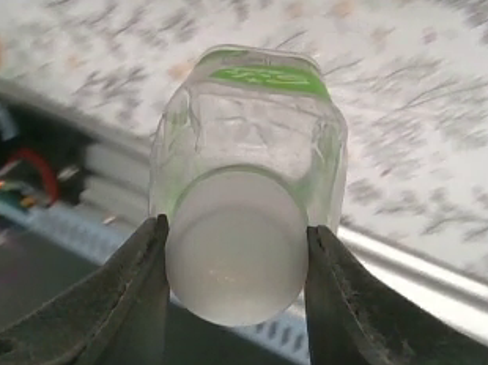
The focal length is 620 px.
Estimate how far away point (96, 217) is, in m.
0.533
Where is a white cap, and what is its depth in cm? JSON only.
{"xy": [238, 227], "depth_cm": 13.1}
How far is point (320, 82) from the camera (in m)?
0.172
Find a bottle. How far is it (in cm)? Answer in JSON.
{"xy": [249, 145], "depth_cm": 15.6}
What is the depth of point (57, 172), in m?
0.521
